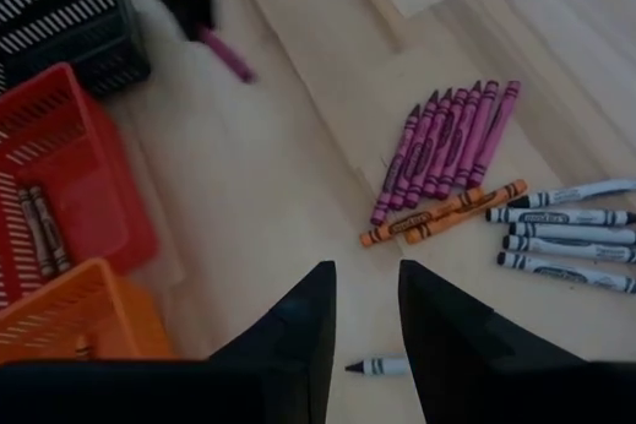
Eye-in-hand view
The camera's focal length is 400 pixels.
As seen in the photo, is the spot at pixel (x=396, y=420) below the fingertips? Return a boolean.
True.

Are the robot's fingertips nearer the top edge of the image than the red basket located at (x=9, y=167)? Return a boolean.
False.

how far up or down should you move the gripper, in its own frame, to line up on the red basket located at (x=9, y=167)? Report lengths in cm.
The gripper should go 2.5 centimeters down.

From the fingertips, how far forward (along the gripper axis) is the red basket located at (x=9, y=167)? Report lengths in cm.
20.6 centimeters or so.

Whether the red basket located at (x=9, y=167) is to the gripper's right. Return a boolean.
False

